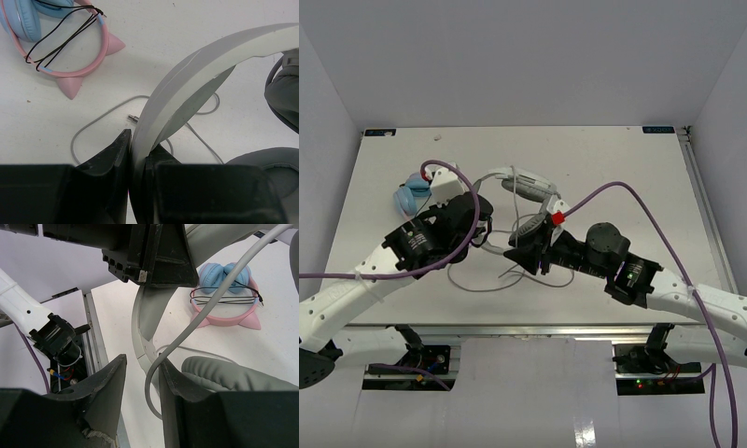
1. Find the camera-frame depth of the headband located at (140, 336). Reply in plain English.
The photo places the headband located at (140, 336) at a depth of 173 millimeters.
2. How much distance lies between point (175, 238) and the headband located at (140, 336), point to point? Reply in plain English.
The distance separating point (175, 238) and the headband located at (140, 336) is roughly 96 millimeters.
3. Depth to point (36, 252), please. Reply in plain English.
The z-distance from the camera to point (36, 252) is 554 millimeters.
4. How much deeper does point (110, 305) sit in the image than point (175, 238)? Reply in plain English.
From the camera, point (110, 305) is more distant than point (175, 238) by 433 millimeters.
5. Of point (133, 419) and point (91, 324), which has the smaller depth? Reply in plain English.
Of point (91, 324) and point (133, 419), the one nearer the lens is point (133, 419).
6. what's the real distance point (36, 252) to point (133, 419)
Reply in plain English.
Going straight from point (36, 252) to point (133, 419) covers 559 millimeters.
